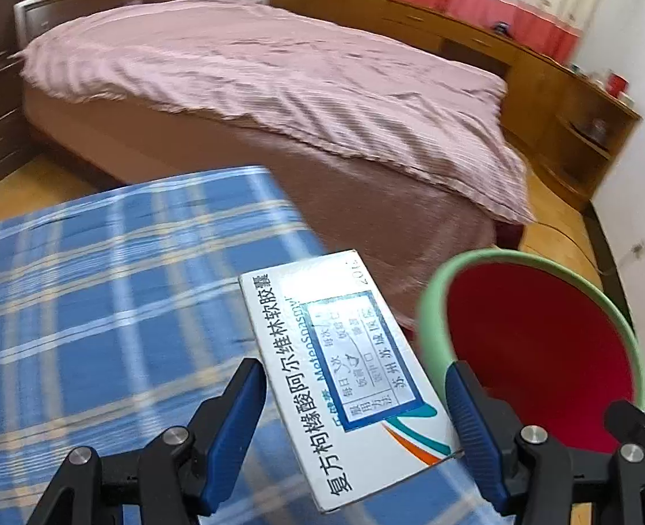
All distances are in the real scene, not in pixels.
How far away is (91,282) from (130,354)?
0.08 m

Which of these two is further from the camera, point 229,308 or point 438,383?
point 229,308

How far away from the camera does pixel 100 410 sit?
17.4 cm

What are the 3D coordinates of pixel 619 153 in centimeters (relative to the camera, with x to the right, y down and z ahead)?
(180.0, -70.3, 152.5)

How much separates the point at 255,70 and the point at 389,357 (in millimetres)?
901

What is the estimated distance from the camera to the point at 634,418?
0.348 ft

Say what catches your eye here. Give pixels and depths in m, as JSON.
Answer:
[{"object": "bin", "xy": [537, 349], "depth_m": 0.353}, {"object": "bed", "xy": [272, 84], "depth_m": 0.752}, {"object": "white medicine box", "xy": [335, 372], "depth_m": 0.112}]

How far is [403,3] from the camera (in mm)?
2266

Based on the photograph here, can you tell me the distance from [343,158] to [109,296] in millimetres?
536

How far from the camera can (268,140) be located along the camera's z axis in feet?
2.32

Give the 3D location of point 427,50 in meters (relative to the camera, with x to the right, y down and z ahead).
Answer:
(0.808, -1.737, 2.415)

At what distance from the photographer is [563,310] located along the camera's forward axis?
0.32 meters

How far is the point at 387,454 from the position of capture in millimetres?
93

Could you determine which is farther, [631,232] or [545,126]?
[545,126]

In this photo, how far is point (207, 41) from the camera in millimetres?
1146

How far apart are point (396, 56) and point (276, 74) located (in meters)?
0.84

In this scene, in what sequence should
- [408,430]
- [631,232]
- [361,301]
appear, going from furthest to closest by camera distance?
[631,232]
[361,301]
[408,430]

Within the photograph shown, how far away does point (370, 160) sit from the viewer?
663 mm
